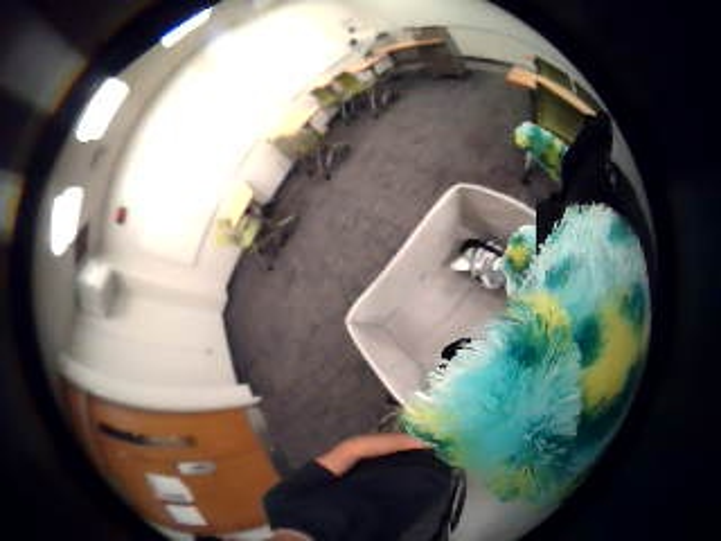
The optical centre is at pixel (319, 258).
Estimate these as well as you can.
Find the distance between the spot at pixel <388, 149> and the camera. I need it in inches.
I'd say 55.9 in.
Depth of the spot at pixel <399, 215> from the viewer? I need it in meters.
The depth is 1.166 m.
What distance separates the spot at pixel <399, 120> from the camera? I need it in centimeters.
Maybe 145.5 cm.
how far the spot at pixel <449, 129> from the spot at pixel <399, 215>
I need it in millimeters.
I'd say 1041 mm.
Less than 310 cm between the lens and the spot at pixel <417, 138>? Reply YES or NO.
YES
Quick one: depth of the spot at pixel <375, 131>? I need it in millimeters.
Depth: 1609 mm.
